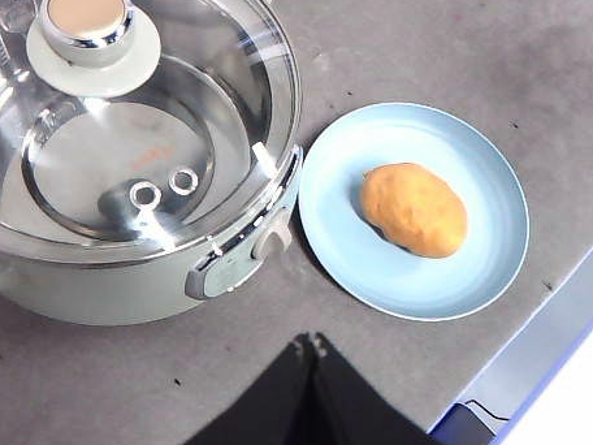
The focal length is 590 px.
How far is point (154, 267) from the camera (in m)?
0.329
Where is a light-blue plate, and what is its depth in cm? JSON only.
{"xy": [496, 267], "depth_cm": 49.1}
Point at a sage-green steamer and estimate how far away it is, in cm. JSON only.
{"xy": [78, 292], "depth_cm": 34.1}
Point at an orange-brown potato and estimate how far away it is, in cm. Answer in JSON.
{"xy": [414, 208], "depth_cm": 45.9}
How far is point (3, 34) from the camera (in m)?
0.383
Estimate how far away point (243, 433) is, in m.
0.087
